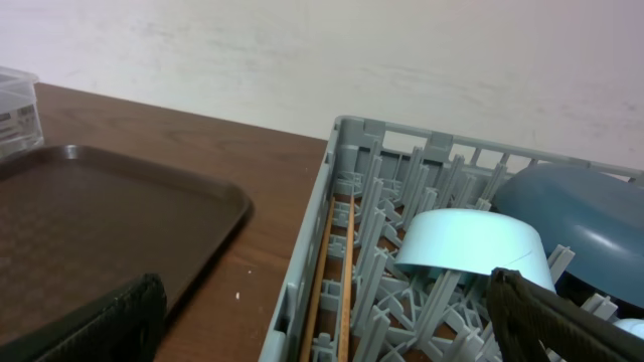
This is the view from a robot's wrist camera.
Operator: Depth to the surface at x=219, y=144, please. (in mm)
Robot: 543 millimetres
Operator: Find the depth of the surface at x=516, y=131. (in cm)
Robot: 54.7 centimetres
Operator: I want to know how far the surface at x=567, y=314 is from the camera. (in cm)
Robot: 6.6 centimetres
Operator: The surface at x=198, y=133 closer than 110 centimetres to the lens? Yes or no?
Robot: Yes
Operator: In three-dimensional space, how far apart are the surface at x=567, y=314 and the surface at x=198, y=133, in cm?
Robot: 57.3 centimetres
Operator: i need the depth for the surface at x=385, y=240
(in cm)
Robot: 37.4 centimetres
